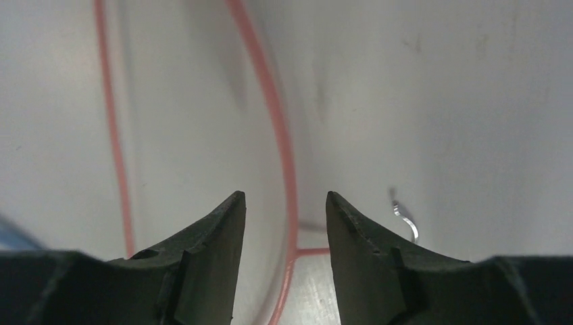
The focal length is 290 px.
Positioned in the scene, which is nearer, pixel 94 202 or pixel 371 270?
pixel 371 270

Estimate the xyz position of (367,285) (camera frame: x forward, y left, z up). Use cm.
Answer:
(7.0, -1.9, -2.9)

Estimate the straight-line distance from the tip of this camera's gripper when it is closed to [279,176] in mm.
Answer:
37

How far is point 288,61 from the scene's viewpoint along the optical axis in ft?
0.525

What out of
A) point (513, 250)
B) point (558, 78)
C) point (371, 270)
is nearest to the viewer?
point (371, 270)

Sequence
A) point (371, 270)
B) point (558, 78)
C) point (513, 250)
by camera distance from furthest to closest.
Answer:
point (513, 250)
point (558, 78)
point (371, 270)

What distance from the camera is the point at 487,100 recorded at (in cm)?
16.2

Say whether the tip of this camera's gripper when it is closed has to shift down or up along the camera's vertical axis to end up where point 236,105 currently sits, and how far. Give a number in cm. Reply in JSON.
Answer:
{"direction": "up", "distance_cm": 5.0}

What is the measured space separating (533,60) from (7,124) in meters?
0.311

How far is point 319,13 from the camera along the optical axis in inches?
5.95

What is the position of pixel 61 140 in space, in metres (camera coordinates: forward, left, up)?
(0.184, 0.145, 0.014)

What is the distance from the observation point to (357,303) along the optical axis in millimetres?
80

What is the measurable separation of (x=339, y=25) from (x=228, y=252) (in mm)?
125

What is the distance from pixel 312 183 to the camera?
186 mm

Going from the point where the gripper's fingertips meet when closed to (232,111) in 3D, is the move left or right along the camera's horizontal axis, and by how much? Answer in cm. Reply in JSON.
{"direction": "left", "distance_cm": 3.2}

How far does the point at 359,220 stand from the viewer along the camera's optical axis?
102mm

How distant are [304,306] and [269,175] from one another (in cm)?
11.1

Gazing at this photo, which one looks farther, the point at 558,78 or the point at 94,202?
the point at 94,202

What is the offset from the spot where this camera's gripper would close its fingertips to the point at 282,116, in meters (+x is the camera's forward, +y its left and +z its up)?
(0.022, 0.002, 0.044)

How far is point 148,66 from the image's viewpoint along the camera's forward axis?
0.541 ft

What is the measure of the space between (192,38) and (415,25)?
0.119m

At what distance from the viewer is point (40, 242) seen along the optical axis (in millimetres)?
214

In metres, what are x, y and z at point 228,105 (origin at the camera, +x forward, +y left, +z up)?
(0.171, 0.036, 0.033)

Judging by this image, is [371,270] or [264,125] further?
[264,125]

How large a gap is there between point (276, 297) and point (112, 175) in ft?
0.476

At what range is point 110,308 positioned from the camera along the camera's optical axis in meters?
0.039

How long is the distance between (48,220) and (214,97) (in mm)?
156
